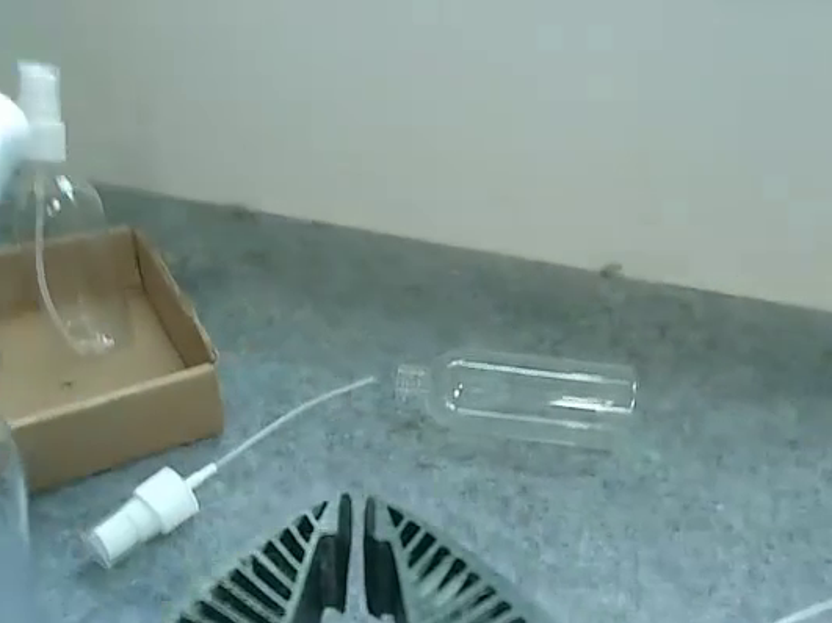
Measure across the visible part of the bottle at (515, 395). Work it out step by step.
Physical size ≈ 12.4 cm
Opposite edges: (395, 382), (633, 409)
Size in the image = √((633 − 395)² + (409 − 382)²) = 240 px
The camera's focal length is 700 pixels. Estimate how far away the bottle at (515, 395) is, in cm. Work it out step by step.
Distance = focal length × physical size / size in the image = 700 × 12.4 / 240 = 36.2 cm
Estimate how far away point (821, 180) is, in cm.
40.5
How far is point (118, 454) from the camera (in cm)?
31.1
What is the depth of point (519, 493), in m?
0.32
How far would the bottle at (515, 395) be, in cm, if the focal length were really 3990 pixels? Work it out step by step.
Distance = focal length × physical size / size in the image = 3990 × 12.4 / 240 = 206.2 cm
